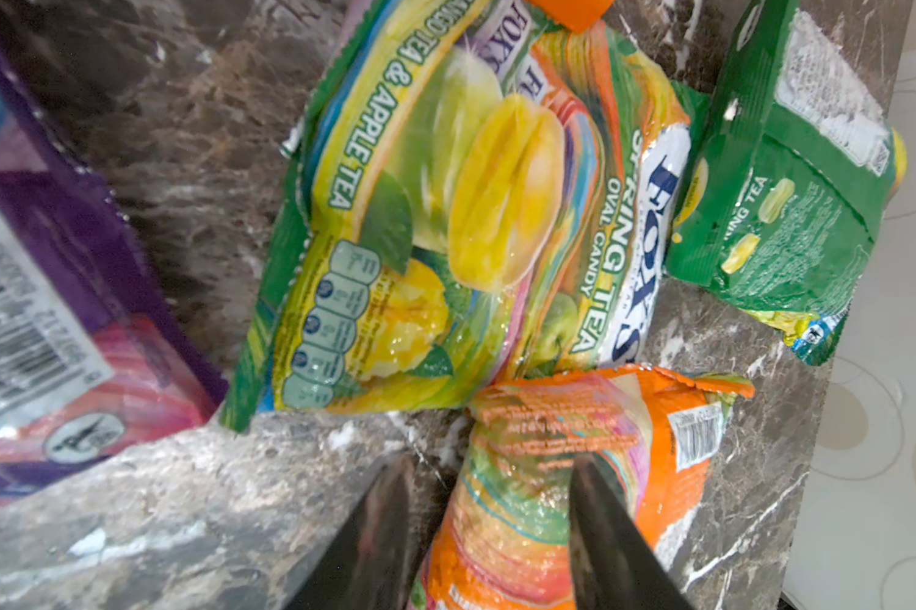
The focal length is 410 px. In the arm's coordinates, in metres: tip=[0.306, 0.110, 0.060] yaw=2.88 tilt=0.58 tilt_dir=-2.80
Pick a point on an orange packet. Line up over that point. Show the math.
Orange packet: pixel (536, 490)
Spot straight below the gripper: (435, 417)
Offset right in the picture ≈ 0.020 m
Offset up in the picture ≈ -0.013 m
Picture right, in the arm's axes = (cos(yaw), sin(yaw)) = (cos(2.88), sin(2.88)) = (-0.966, 0.259)
Picture up, in the arm's axes = (-sin(yaw), cos(yaw)) = (-0.259, -0.966)
Move = offset right * picture right + offset up * picture up = 0.020 * (-0.966, 0.259) + (-0.013) * (-0.259, -0.966) = (-0.016, 0.018) m
Goal = tip + move = (0.306, 0.110) + (-0.016, 0.018) = (0.290, 0.128) m
Distance to move = sqrt((-0.016)^2 + 0.018^2) = 0.024 m
Lined up before moving (within 0.02 m)? 0.024 >= 0.02, so no
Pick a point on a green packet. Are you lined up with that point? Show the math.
Green packet: pixel (791, 172)
Spot straight below the gripper: (435, 417)
Offset right in the picture ≈ 0.144 m
Offset up in the picture ≈ 0.069 m
Picture right, in the arm's axes = (cos(yaw), sin(yaw)) = (cos(2.88), sin(2.88)) = (-0.966, 0.259)
Picture up, in the arm's axes = (-sin(yaw), cos(yaw)) = (-0.259, -0.966)
Move = offset right * picture right + offset up * picture up = 0.144 * (-0.966, 0.259) + 0.069 * (-0.259, -0.966) = (-0.157, -0.029) m
Goal = tip + move = (0.306, 0.110) + (-0.157, -0.029) = (0.149, 0.081) m
Distance to move = sqrt((-0.157)^2 + (-0.029)^2) = 0.160 m
Lined up (within 0.02 m)? 0.160 >= 0.02, so no
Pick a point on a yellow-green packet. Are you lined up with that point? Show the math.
Yellow-green packet: pixel (442, 205)
Spot straight below the gripper: (435, 417)
Offset right in the picture ≈ -0.001 m
Offset up in the picture ≈ 0.060 m
Picture right, in the arm's axes = (cos(yaw), sin(yaw)) = (cos(2.88), sin(2.88)) = (-0.966, 0.259)
Picture up, in the arm's axes = (-sin(yaw), cos(yaw)) = (-0.259, -0.966)
Move = offset right * picture right + offset up * picture up = -0.001 * (-0.966, 0.259) + 0.060 * (-0.259, -0.966) = (-0.015, -0.058) m
Goal = tip + move = (0.306, 0.110) + (-0.015, -0.058) = (0.291, 0.052) m
Distance to move = sqrt((-0.015)^2 + (-0.058)^2) = 0.060 m
Lined up (within 0.02 m)? 0.060 >= 0.02, so no
